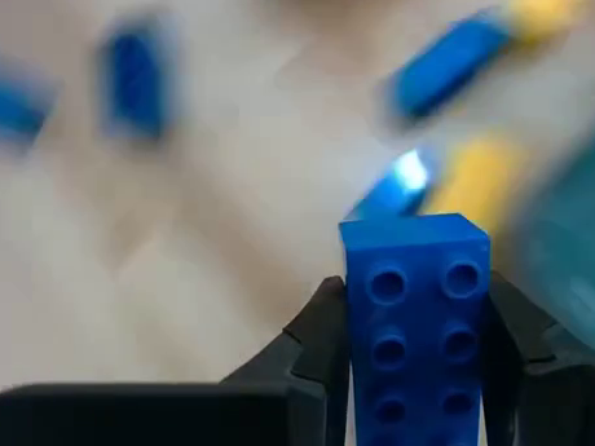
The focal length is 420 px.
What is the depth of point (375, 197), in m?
0.214
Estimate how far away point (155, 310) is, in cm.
25.3
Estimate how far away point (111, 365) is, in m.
0.252
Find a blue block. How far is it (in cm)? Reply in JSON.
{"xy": [441, 69], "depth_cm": 21.7}
